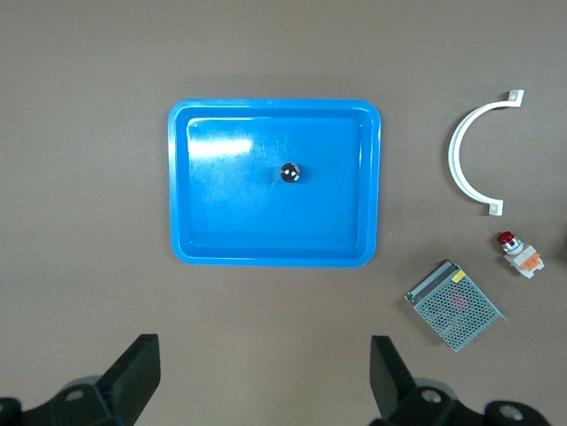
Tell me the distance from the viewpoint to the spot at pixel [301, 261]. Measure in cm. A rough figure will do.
About 59 centimeters
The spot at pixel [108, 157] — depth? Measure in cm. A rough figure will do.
About 61 centimeters
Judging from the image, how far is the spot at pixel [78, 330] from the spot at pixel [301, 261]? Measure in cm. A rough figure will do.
About 43 centimeters
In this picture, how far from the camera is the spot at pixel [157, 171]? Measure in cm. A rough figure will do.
About 61 centimeters
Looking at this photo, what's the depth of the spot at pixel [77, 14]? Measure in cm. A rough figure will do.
About 58 centimeters
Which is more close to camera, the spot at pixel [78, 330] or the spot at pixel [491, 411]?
The spot at pixel [491, 411]
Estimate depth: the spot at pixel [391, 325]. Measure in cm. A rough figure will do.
About 63 centimeters
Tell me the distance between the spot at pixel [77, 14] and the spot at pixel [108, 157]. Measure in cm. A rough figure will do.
About 23 centimeters
